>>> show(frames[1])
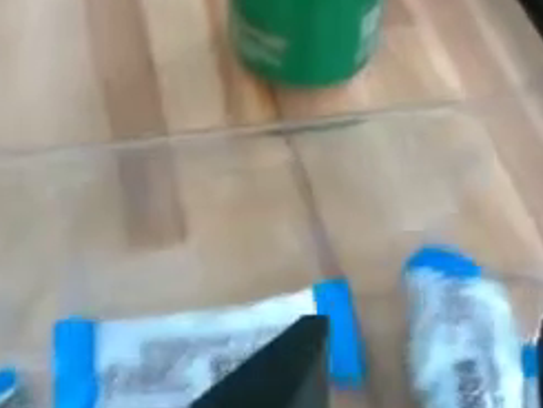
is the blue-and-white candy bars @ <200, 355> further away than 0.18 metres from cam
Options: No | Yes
Yes

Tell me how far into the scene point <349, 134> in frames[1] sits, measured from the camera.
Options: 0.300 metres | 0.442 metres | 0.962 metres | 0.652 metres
0.300 metres

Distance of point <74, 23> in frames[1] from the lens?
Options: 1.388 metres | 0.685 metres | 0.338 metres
0.338 metres

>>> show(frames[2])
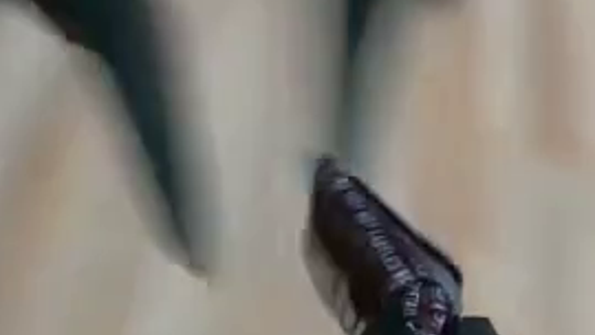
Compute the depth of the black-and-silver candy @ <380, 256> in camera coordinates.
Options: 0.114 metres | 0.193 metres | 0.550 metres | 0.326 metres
0.114 metres

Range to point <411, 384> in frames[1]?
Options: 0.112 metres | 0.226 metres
0.226 metres

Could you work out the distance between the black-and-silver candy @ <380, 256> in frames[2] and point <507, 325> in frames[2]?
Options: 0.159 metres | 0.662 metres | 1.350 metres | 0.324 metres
0.159 metres

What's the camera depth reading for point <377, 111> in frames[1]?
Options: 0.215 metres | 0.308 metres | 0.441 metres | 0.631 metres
0.308 metres

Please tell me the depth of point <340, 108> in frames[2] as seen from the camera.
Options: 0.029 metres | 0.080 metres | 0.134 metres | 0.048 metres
0.134 metres

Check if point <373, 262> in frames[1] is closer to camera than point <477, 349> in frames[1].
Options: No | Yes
No

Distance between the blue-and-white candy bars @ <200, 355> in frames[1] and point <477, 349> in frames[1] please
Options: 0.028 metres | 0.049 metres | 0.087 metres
0.087 metres

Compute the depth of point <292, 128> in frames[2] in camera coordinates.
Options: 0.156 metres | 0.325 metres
0.325 metres

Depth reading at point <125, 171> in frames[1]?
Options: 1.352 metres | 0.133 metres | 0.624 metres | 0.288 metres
0.288 metres

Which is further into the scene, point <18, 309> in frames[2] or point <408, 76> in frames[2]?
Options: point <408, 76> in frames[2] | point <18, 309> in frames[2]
point <408, 76> in frames[2]

